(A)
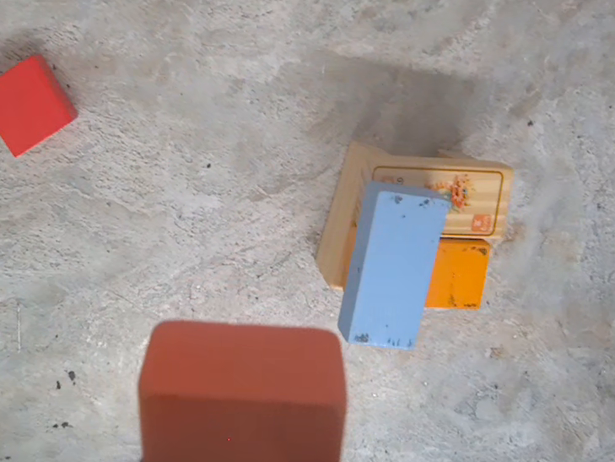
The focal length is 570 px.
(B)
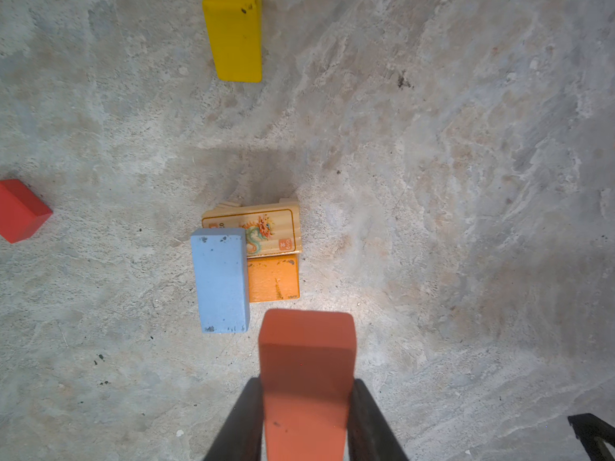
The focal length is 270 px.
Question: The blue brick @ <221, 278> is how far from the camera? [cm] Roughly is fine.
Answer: 16 centimetres.

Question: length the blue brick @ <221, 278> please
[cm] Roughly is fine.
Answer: 6 centimetres.

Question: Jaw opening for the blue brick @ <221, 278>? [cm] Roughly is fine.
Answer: 3 centimetres.

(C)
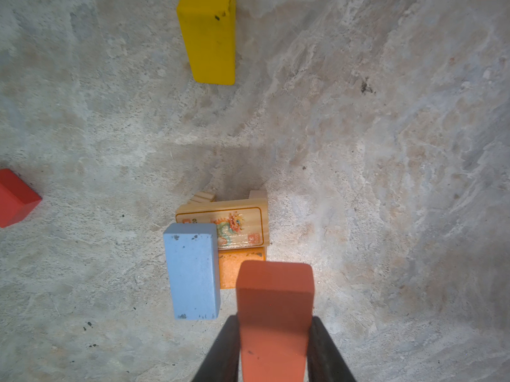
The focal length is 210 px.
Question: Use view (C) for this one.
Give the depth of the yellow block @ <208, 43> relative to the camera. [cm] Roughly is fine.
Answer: 13 centimetres.

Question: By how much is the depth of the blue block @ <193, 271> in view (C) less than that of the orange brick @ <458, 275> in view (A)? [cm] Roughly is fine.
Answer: 11 centimetres.

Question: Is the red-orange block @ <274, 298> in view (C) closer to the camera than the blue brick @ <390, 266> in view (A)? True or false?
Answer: True.

